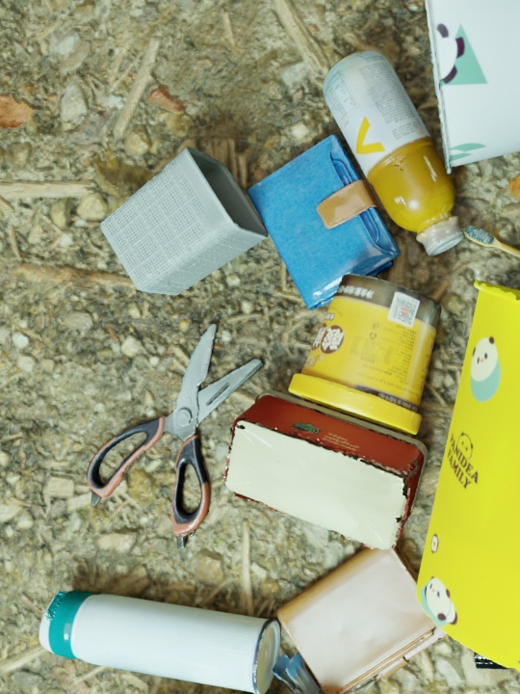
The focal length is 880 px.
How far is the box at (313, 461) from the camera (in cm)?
78.1
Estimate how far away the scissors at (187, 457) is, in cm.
85.9
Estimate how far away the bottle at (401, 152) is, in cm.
79.2
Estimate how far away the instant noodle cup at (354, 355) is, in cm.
77.3
